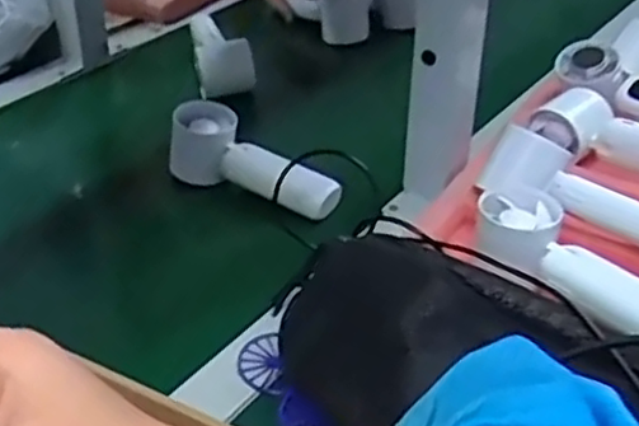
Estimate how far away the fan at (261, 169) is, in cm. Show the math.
Edge pixels: (170, 135), (341, 186)
Actual span ~ 14.7 cm
Span in the image = sqrt((341 - 170)**2 + (186 - 135)**2) = 178 px
Focal length ~ 840 px
Depth = focal length * actual span / span in the image = 840 * 14.7 / 178 = 69.4 cm
